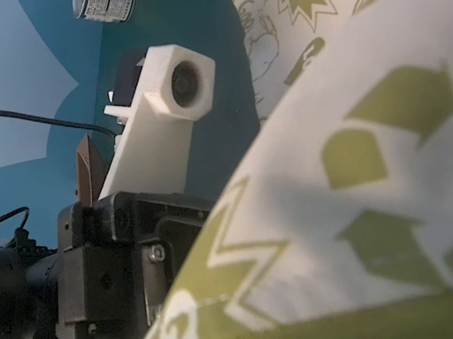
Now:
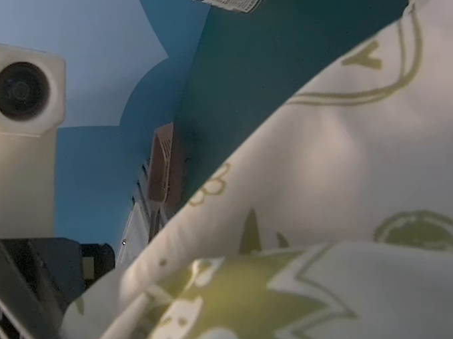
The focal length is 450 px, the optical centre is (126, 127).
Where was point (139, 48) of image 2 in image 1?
[50, 80]
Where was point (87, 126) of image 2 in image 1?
[16, 162]
